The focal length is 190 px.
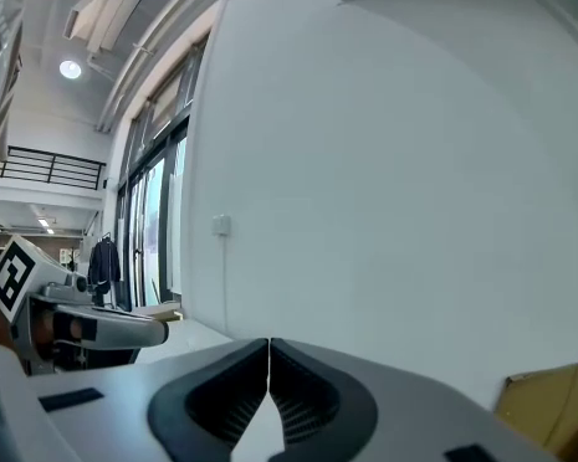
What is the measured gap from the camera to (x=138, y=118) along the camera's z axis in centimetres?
326.1

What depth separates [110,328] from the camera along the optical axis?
3.91 inches

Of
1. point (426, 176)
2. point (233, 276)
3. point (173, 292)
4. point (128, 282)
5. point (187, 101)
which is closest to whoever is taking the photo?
point (426, 176)

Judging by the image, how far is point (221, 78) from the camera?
102.4 cm

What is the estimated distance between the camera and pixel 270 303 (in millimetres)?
674

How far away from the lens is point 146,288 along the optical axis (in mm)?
1972

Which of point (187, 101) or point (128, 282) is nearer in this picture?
point (187, 101)

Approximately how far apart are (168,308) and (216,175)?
0.793 meters

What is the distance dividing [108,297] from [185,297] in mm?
3455

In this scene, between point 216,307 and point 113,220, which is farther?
point 113,220

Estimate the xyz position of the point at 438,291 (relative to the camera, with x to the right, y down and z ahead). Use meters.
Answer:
(0.399, 0.150, 0.416)

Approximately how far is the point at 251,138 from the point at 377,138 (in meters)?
0.535

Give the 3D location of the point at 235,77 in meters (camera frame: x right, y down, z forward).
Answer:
(-0.301, -0.934, 0.945)

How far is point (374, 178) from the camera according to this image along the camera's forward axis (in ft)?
1.758

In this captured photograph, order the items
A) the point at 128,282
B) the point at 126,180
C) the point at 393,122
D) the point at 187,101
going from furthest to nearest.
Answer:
the point at 126,180, the point at 128,282, the point at 187,101, the point at 393,122

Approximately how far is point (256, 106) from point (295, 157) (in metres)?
0.395

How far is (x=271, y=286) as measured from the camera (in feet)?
2.228

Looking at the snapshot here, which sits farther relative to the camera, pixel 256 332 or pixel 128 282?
pixel 128 282

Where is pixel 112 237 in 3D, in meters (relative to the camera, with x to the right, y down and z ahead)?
(-3.621, 0.064, 2.940)

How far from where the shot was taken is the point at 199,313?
2.912 feet

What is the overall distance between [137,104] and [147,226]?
130.96 inches

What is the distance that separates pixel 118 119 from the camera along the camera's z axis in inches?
130.15

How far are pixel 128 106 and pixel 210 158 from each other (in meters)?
4.463
